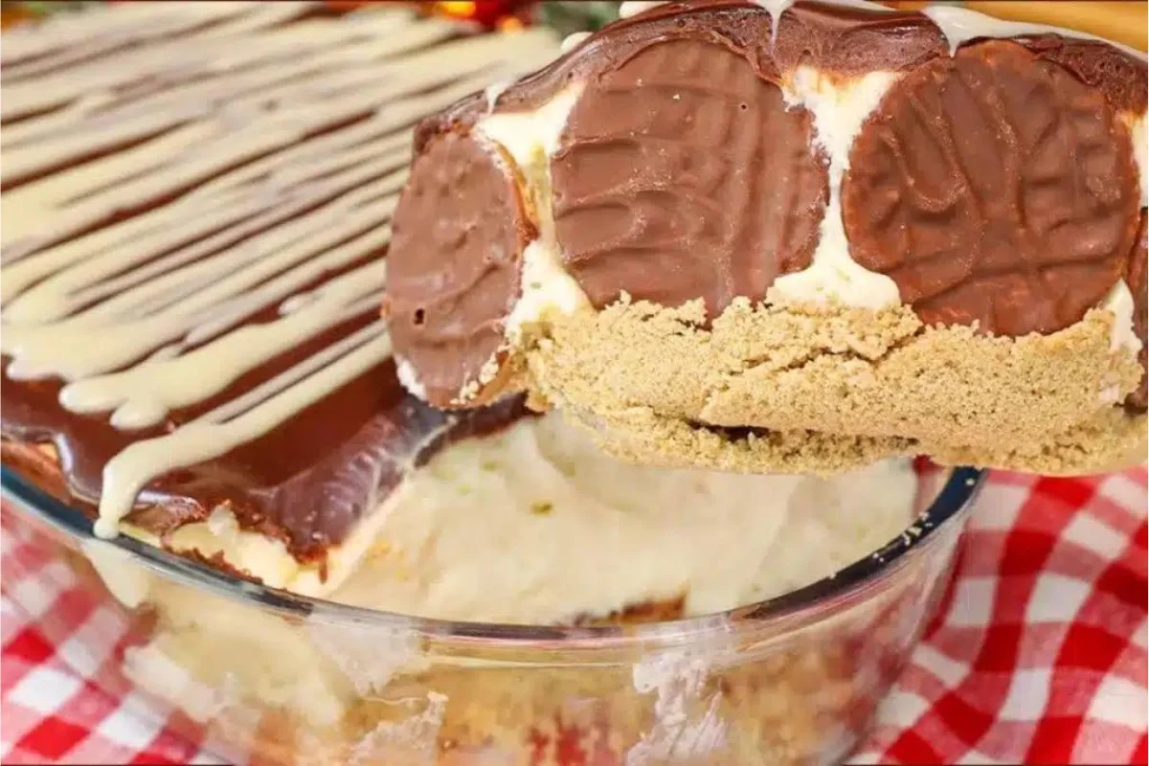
what depth is the round chocolate cookie at (994, 191) at 39.7 cm
Estimate how far from the lens the surface at (715, 311) is. 40.4 cm
camera to the surface at (304, 279) distance pls 54.9 cm
Could you check which is nearer to the camera, the surface at (733, 446) or the surface at (807, 507)? The surface at (733, 446)
Please compute the straight-line distance between the round chocolate cookie at (994, 191) and the surface at (715, 311). 6.1 cm
